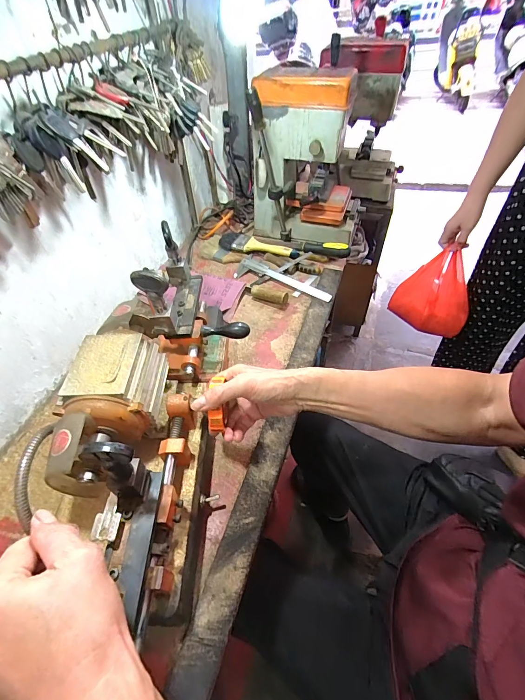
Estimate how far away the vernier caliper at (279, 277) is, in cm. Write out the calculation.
Edges: (238, 266), (332, 296)
True size ≈ 21.1 cm
Apparent size = √((332 − 238)² + (296 − 266)²) = 99 px
Focal length ≈ 330 px
Depth = focal length × true size / apparent size = 330 × 21.1 / 99 = 70.3 cm
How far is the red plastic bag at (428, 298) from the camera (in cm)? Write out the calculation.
Edges: (449, 246), (449, 338)
True size ≈ 24.3 cm
Apparent size = 338 − 246 = 92 px
Depth = focal length × true size / apparent size = 330 × 24.3 / 92 = 87.2 cm
